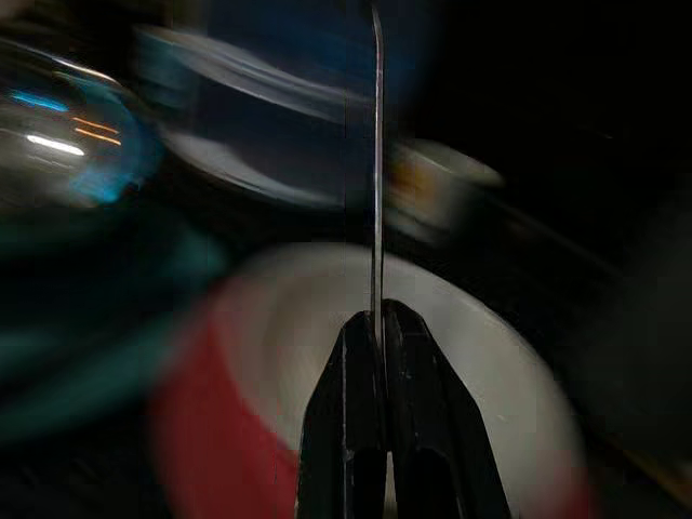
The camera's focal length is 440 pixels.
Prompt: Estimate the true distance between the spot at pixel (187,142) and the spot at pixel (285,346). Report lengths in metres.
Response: About 0.286 m, straight-line.

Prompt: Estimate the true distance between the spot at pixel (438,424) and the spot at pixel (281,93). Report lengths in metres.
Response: About 0.368 m, straight-line.

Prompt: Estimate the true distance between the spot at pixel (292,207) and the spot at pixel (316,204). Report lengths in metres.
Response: About 0.024 m, straight-line.

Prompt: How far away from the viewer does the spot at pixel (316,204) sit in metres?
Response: About 0.431 m.

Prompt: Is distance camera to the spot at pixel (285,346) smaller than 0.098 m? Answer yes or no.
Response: No

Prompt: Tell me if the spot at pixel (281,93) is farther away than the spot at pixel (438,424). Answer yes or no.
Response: Yes

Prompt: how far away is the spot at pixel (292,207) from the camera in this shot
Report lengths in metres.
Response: The depth is 0.424 m.

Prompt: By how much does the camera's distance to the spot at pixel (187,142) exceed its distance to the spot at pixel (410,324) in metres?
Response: Something like 0.334 m.

